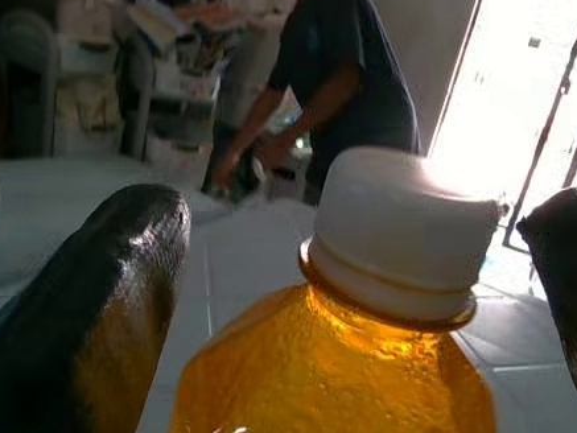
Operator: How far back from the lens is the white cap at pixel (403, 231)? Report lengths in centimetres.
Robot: It's 7.4 centimetres away.
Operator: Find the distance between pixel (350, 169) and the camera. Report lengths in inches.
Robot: The depth is 3.2 inches.
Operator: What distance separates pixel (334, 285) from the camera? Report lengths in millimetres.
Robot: It's 74 millimetres away.
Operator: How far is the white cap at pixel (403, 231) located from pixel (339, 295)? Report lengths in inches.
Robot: ~0.5 inches
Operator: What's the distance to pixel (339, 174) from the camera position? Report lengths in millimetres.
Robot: Pixel (339, 174) sits about 82 millimetres away.
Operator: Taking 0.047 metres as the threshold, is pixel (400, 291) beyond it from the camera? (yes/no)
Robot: yes
